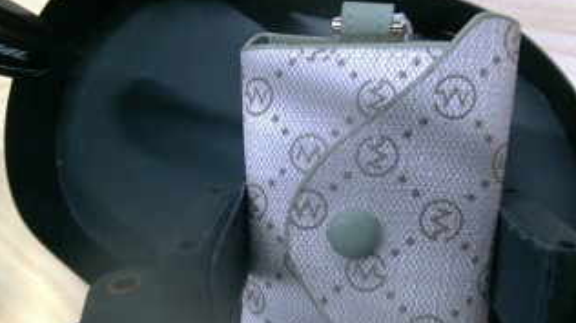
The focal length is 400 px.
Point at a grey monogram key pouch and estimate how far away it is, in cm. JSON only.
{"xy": [374, 229], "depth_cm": 7.9}
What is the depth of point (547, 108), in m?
0.12
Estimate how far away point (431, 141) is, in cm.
7.5
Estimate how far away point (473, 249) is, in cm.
7.9
